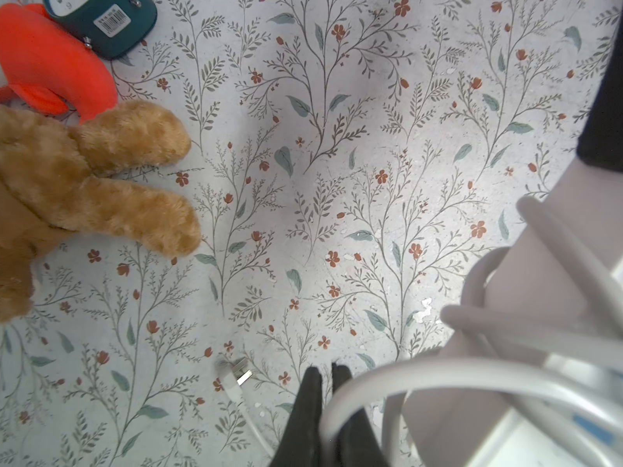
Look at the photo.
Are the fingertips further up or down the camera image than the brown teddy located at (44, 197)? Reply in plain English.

In the camera image, the fingertips appear further down.

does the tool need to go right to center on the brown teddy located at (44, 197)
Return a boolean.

false

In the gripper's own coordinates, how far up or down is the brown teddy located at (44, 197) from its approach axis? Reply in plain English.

You need 13mm up.

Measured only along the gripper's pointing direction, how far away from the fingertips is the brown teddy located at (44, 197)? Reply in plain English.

Something like 145mm.

